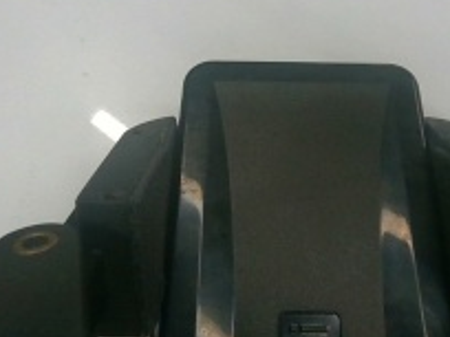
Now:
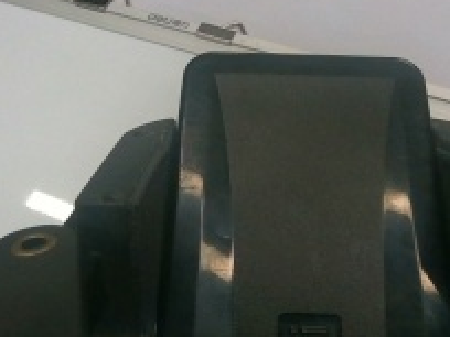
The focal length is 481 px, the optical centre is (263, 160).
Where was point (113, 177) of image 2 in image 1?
on the gripper
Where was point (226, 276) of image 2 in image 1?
moved
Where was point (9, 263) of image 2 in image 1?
on the gripper
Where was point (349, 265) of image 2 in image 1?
moved
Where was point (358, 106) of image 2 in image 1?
moved
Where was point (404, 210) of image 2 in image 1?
moved
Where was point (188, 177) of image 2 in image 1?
moved
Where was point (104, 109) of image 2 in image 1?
out of view
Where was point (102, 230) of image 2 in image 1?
on the gripper
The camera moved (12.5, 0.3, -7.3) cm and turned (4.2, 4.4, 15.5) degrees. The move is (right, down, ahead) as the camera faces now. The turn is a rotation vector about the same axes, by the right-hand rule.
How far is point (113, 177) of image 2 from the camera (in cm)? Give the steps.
Match in image 1: it moves with the camera, so can't triangulate
Depth ≈ 7.6 cm
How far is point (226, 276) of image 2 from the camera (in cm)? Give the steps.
Match in image 1: it moved, so can't triangulate
Depth ≈ 7.4 cm
